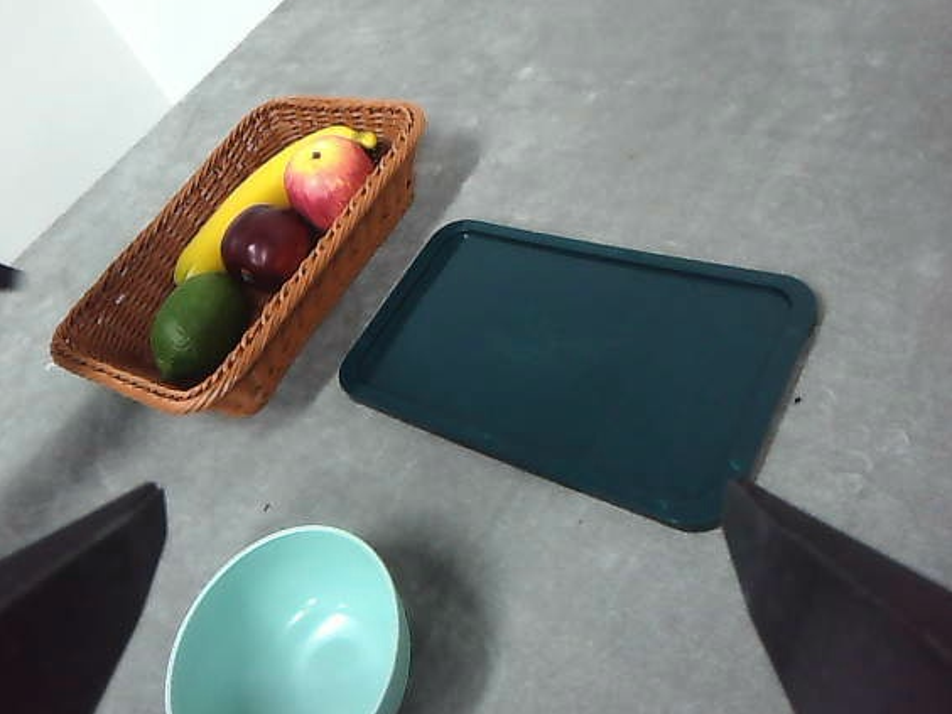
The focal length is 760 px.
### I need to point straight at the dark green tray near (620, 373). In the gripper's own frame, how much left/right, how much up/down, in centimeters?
The alignment correction needed for the dark green tray near (620, 373) in gripper coordinates is 10.1 cm to the right and 11.4 cm down.

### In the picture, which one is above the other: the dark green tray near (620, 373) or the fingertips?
In the picture, the dark green tray near (620, 373) is above the fingertips.

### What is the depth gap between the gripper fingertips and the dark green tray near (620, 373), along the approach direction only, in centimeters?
The remaining forward travel before the fingers are even with the dark green tray is 29.3 cm.

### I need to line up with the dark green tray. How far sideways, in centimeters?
With respect to the gripper tips, the lateral displacement of the dark green tray is 10.1 cm to the right.

